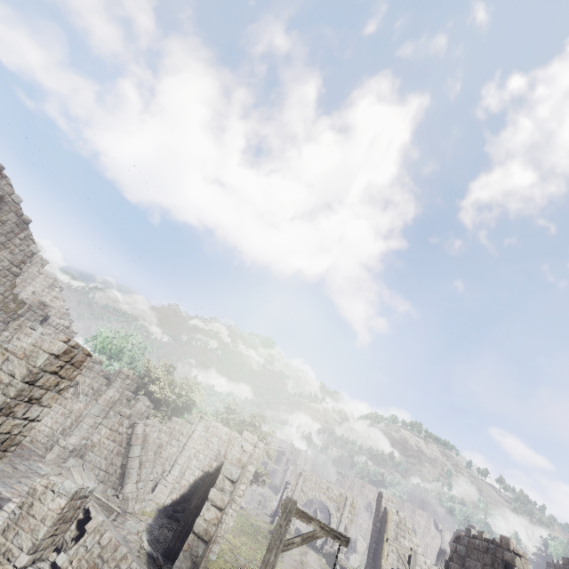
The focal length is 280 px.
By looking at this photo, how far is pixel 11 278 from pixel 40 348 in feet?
62.9

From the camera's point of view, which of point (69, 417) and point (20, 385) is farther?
point (69, 417)

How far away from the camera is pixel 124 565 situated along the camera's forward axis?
28.1 feet

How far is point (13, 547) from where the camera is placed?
818cm

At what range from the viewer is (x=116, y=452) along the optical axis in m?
17.5

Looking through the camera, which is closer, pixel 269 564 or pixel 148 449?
pixel 269 564

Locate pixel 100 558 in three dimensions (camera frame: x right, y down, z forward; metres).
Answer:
(-5.59, 8.35, 8.66)

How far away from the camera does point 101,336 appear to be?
1294 inches

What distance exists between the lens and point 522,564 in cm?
1131

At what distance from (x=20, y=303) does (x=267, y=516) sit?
1272 inches

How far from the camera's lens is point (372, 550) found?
22969 millimetres

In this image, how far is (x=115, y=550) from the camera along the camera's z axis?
28.9ft

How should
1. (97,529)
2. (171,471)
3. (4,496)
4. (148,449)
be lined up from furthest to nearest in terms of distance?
(171,471) → (148,449) → (4,496) → (97,529)

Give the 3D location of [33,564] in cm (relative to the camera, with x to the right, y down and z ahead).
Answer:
(-748, 836, 848)

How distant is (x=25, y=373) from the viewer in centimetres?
601

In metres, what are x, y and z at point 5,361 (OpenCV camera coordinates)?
(-5.99, 1.65, 6.11)

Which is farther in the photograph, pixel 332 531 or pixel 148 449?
pixel 148 449

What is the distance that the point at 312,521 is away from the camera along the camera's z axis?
609 cm

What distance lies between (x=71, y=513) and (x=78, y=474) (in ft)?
21.9

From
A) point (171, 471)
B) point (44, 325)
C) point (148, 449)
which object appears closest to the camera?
point (148, 449)

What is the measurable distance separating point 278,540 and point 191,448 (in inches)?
744

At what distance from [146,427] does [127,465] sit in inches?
83.6

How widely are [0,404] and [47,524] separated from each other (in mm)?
5708
